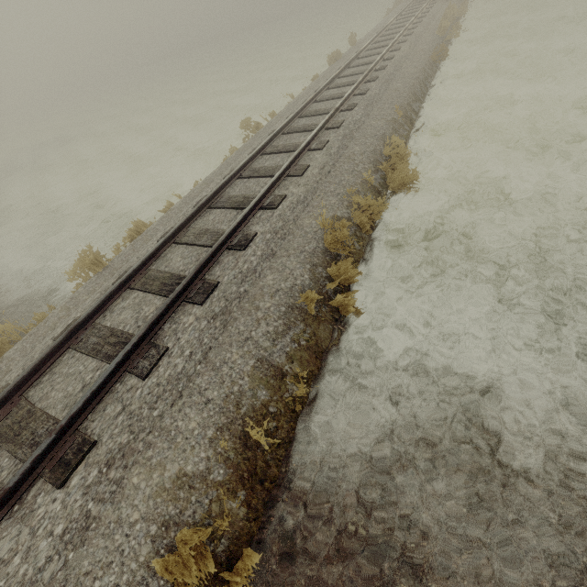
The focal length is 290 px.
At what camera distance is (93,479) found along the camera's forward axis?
11.1 feet

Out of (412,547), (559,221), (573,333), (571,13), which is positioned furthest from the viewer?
(571,13)

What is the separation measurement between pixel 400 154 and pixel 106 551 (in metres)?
9.10

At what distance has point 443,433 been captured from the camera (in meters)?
3.52

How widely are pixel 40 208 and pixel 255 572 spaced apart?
17568 millimetres

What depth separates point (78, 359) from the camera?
479 cm

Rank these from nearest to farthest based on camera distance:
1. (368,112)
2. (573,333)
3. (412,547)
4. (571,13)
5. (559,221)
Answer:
(412,547)
(573,333)
(559,221)
(368,112)
(571,13)

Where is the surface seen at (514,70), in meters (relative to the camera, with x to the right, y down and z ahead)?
(8.83, -8.94, 11.75)

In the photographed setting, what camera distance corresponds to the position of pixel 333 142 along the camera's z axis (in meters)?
8.16

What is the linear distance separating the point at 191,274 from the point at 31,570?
3.93 m

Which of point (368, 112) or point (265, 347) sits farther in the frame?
point (368, 112)

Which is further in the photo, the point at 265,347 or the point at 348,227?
the point at 348,227

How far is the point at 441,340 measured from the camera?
14.4 ft

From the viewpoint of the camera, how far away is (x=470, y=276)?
511 cm

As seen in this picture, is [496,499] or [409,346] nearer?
[496,499]

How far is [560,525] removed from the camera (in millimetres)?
2758

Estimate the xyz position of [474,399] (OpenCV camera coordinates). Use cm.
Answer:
(229, 134, 370)

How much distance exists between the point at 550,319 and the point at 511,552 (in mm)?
3017

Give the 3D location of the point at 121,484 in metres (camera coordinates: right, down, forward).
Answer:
(-1.99, 2.21, 3.39)

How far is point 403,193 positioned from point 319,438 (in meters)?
5.86

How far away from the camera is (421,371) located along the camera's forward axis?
161 inches

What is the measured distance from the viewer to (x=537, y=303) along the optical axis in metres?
4.44
